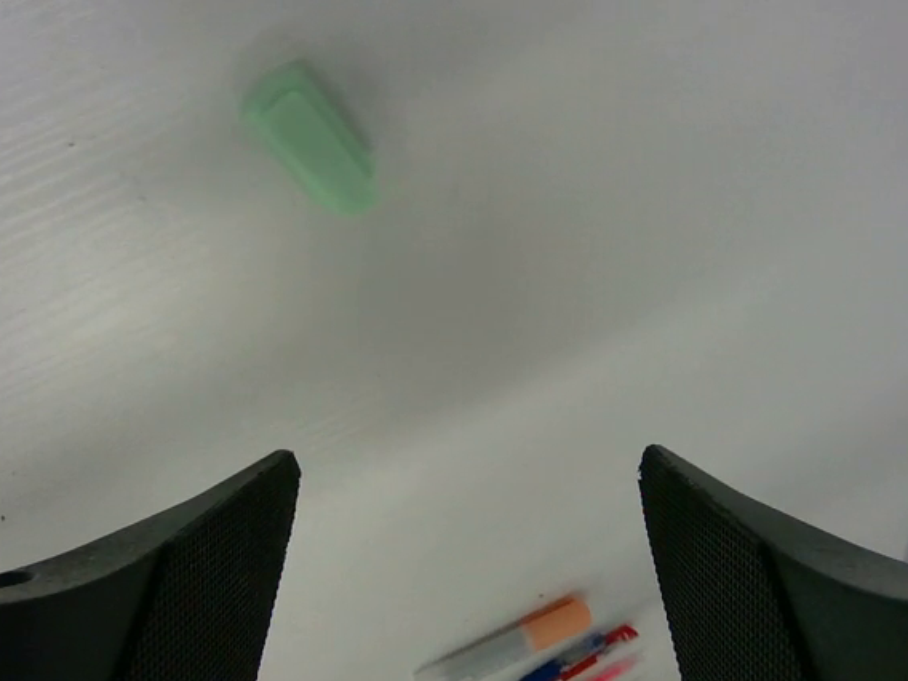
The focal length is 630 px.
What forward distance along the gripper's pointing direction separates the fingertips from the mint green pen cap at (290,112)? ~9.5 cm
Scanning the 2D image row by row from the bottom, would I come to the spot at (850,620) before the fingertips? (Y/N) Y
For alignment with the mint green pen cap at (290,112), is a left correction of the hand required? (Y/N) Y
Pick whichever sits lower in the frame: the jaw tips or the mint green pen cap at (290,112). the jaw tips
